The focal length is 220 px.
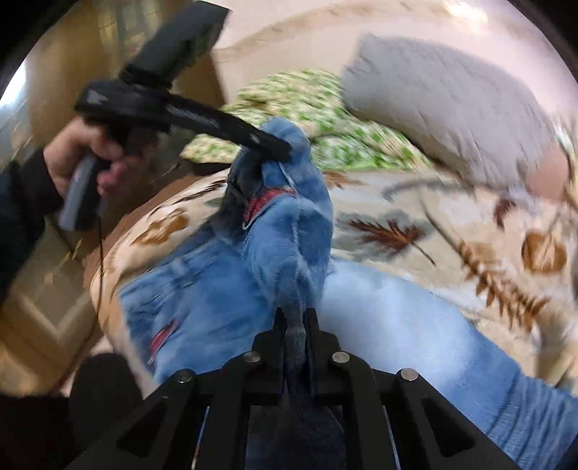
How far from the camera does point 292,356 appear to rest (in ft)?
0.289

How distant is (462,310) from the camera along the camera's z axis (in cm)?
17.2

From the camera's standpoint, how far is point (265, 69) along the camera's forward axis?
0.823 meters

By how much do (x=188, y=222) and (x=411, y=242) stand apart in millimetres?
384

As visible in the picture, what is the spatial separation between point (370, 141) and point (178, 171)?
3.056ft

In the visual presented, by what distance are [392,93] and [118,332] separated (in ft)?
2.279

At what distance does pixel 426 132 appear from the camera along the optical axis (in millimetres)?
347

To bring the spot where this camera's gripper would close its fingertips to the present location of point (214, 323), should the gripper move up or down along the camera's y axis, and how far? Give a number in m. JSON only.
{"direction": "down", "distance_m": 0.022}

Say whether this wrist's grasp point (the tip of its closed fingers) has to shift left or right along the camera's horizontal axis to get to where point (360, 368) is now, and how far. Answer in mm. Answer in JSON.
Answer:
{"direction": "right", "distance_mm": 22}

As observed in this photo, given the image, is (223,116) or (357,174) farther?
(357,174)

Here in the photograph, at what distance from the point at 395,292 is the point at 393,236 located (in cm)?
15.7

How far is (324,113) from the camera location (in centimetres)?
45.0

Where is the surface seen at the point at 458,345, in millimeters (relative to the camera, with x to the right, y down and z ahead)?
(118, 65, 116)

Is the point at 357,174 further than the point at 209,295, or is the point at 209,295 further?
the point at 357,174

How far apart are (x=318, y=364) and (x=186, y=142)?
119.0cm

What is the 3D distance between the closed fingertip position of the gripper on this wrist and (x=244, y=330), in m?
0.058

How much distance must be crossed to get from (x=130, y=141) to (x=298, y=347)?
171 millimetres

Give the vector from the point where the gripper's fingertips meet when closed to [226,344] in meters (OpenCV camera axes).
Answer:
(-0.052, 0.033, 0.029)

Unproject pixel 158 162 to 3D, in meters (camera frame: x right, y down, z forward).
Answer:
(-0.654, -0.446, 0.871)

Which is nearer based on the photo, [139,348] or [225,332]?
[225,332]

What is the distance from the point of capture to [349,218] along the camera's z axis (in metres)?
0.320

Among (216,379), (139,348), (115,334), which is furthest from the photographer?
(115,334)

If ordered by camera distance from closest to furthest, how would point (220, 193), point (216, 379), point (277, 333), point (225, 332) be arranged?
point (216, 379) → point (277, 333) → point (225, 332) → point (220, 193)

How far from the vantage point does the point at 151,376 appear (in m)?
0.178

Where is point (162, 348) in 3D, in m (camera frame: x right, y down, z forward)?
(-0.120, 0.086, 0.167)

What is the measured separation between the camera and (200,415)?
0.055 metres

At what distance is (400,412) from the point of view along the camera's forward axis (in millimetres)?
51
